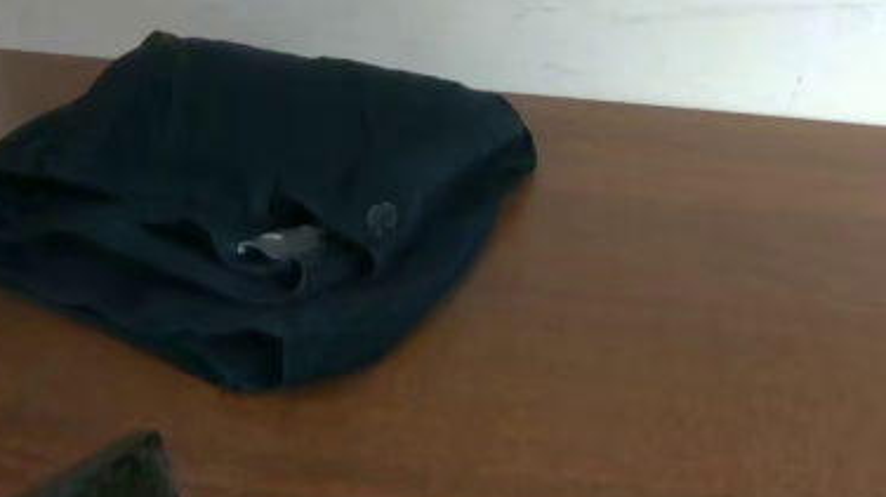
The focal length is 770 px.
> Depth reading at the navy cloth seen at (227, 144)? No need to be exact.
45 cm.
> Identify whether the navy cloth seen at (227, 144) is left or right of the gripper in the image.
Left.
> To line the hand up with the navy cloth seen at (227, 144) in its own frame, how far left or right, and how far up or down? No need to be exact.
Left 19 cm and down 10 cm.
